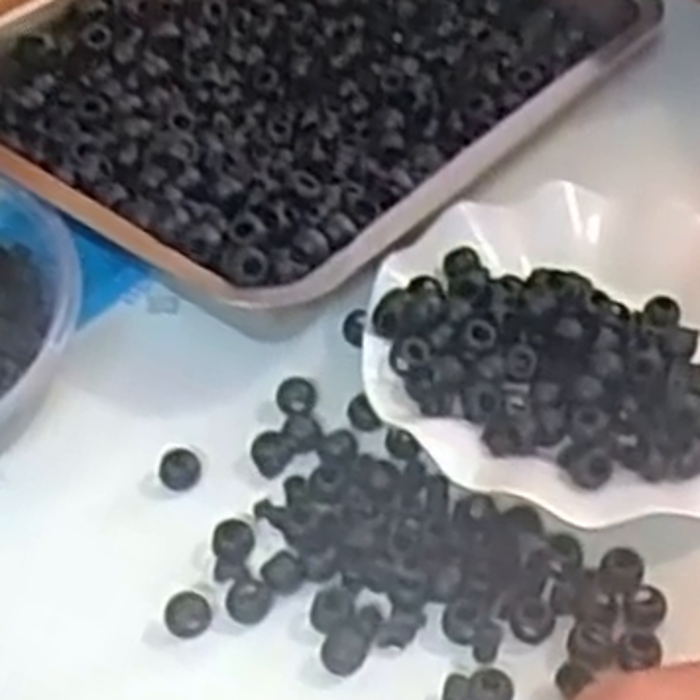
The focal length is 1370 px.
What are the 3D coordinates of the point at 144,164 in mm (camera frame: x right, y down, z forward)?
(-86, -78, 582)

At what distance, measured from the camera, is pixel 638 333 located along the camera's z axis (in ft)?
1.751

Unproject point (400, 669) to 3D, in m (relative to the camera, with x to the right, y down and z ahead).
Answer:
(0.017, 0.108, 0.456)

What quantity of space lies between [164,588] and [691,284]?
0.829ft

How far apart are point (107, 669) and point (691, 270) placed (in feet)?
0.953

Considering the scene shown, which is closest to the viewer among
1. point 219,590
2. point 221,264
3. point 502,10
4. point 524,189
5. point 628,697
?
point 628,697

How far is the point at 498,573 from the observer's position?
1.547ft

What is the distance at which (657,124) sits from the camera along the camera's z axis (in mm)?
670

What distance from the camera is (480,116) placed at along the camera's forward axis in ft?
2.026

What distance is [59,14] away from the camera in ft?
2.183

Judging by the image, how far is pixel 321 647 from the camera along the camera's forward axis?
460 millimetres

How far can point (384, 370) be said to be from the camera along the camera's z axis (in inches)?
20.63

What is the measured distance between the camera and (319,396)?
0.547m

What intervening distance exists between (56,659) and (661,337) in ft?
0.851

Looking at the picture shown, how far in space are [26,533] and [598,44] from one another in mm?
371

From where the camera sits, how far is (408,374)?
523 mm

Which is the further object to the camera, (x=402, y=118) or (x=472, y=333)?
(x=402, y=118)

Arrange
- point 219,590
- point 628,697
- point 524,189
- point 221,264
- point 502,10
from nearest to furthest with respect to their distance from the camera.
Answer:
point 628,697 → point 219,590 → point 221,264 → point 524,189 → point 502,10

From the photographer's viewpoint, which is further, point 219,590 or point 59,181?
point 59,181

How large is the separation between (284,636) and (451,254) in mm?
187

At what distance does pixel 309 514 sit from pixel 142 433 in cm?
8.2

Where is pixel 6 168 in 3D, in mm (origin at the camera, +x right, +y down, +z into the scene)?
(-142, -75, 577)

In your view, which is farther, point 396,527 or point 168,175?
point 168,175
